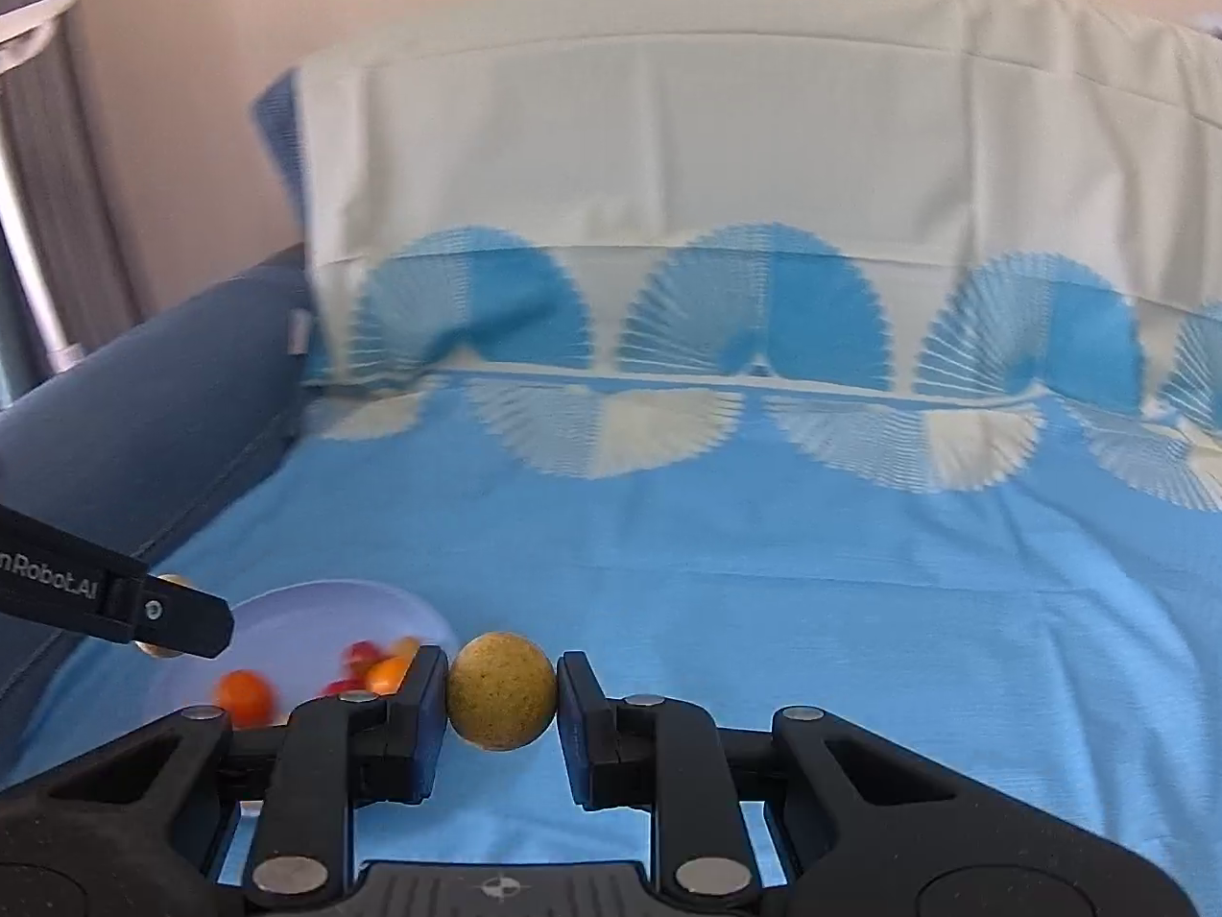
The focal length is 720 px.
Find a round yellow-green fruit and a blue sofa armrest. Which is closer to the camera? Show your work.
Round yellow-green fruit: pixel (503, 676), depth ≈ 13.0 cm
Blue sofa armrest: pixel (140, 442), depth ≈ 54.4 cm
Depths: 13.0 < 54.4
Closer: round yellow-green fruit
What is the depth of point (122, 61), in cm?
85.6
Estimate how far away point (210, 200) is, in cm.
95.8
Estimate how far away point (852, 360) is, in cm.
61.7
